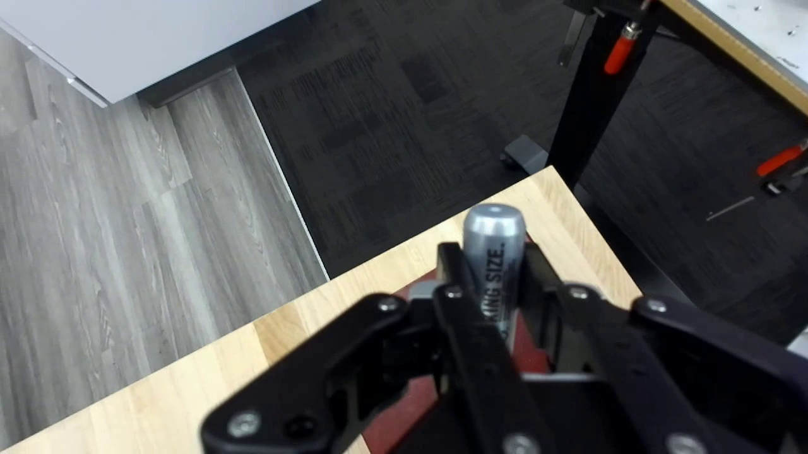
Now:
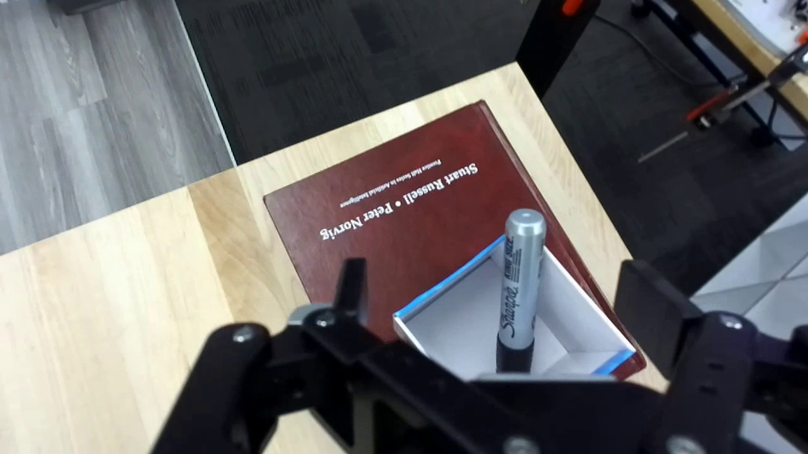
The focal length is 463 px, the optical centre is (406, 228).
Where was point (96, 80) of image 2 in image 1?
[182, 163]
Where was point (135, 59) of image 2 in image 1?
[213, 140]
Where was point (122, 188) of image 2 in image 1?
[210, 260]
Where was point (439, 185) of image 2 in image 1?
hidden
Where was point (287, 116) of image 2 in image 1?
[349, 176]
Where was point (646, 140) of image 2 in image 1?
[725, 158]
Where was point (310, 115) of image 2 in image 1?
[370, 172]
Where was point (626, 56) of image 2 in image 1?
[692, 70]
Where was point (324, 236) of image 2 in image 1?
hidden
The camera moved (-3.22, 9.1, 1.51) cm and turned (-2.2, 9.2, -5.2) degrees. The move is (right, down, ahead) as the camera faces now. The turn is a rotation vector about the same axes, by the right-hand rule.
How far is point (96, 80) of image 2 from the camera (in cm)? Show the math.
In image 1: (182, 163)
Lens distortion: small
With the camera's turn undone = (182, 163) rotated by (2.2, -9.2, 5.2) degrees = (88, 112)
Shift in y = 112 − 80 = 32 px
Pixels from centre = 112 − 228 = -116 px
Depth = (focal length × move down − pixels from centre × move ahead) ÷ shift = (463 × 9.1 − (-116) × 1.51) ÷ 32 = (4213.3 − (-175.16)) ÷ 32 = 4388.46 ÷ 32 = 137.1 cm
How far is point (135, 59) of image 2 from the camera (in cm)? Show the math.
In image 1: (213, 140)
Lens distortion: small
With the camera's turn undone = (213, 140) rotated by (2.2, -9.2, 5.2) degrees = (127, 91)
Shift in y = 91 − 59 = 32 px
Pixels from centre = 91 − 228 = -137 px
Depth = (focal length × move down − pixels from centre × move ahead) ÷ shift = (463 × 9.1 − (-137) × 1.51) ÷ 32 = (4213.3 − (-206.87)) ÷ 32 = 4420.17 ÷ 32 = 138.1 cm
